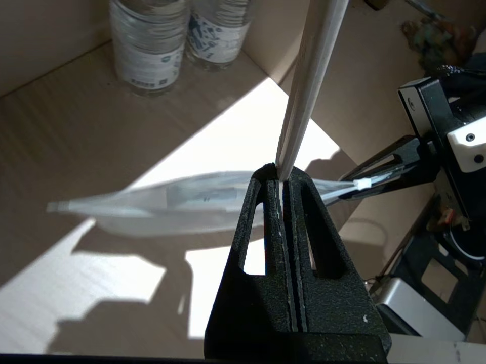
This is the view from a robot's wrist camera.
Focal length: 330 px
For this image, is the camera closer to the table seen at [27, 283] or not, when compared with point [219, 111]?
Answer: yes
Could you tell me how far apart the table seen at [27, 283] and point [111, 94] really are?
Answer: 20.8cm
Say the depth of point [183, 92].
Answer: 40.7cm
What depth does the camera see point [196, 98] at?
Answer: 40.9cm
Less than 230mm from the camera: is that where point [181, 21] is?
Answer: no
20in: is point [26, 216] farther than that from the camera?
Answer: no
